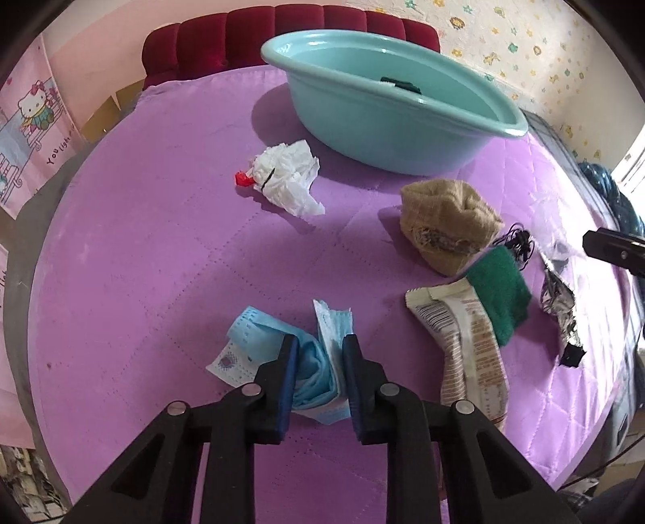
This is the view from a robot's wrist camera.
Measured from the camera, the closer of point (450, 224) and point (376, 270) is point (450, 224).
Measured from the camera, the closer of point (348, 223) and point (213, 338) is point (213, 338).
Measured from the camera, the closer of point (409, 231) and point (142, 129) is point (409, 231).
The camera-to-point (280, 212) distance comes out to 7.0 inches.
